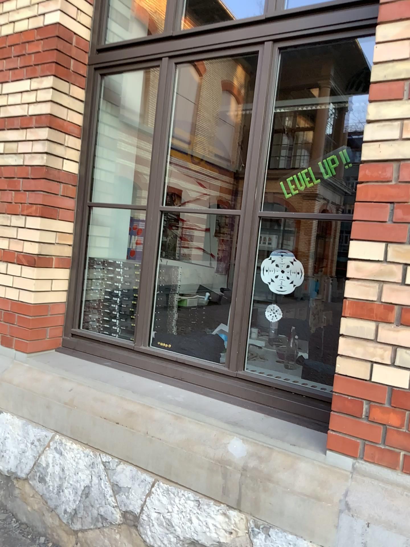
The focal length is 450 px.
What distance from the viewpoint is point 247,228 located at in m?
2.15

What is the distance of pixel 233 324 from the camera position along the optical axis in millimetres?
2164

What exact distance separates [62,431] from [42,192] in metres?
1.30

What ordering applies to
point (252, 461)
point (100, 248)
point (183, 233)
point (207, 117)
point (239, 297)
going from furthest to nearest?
point (207, 117), point (183, 233), point (100, 248), point (239, 297), point (252, 461)

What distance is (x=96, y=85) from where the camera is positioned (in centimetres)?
264

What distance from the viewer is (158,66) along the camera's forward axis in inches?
95.4

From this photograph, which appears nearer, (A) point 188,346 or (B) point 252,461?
(B) point 252,461

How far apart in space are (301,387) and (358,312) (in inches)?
22.3

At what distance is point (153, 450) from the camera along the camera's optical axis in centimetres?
196

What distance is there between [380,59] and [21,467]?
2527 mm

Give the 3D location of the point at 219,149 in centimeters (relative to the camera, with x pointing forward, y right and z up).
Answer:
(494, 17, 128)

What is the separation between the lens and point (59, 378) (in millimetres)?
2352

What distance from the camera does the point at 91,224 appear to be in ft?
9.86

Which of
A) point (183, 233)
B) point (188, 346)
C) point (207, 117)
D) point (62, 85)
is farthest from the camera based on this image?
point (207, 117)

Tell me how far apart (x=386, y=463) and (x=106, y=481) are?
4.07 ft

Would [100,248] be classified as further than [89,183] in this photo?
Yes

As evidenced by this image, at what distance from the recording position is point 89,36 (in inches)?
101

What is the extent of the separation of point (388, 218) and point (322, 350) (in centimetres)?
181

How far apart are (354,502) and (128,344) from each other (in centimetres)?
141

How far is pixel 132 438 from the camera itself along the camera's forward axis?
2.03m

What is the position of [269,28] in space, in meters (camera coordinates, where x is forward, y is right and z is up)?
(2.06, 0.30, 1.09)

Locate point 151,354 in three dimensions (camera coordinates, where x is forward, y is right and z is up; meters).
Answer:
(2.42, -0.28, -0.46)

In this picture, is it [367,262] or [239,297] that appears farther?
[239,297]
